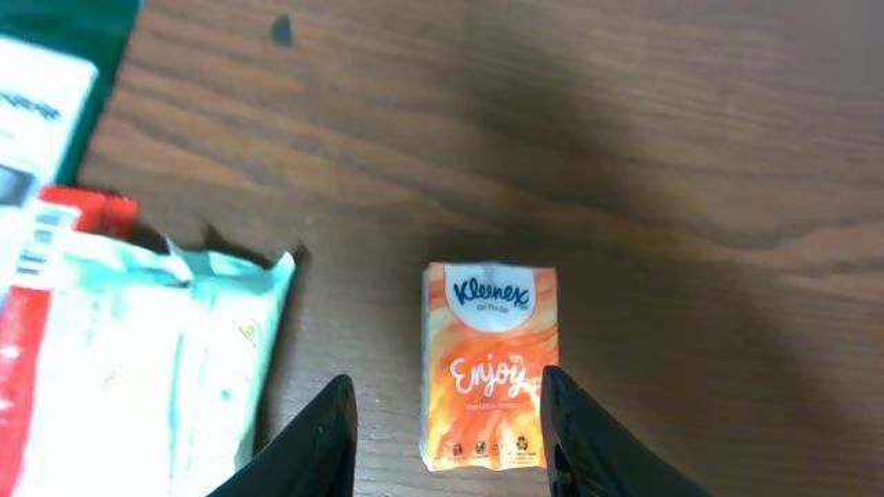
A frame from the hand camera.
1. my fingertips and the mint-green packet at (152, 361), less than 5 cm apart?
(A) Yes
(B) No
(B) No
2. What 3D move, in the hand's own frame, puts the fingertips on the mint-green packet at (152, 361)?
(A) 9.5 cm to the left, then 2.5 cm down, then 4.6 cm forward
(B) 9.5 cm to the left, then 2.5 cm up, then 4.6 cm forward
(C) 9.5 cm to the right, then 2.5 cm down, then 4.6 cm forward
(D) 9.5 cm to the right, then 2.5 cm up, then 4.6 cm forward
(A) 9.5 cm to the left, then 2.5 cm down, then 4.6 cm forward
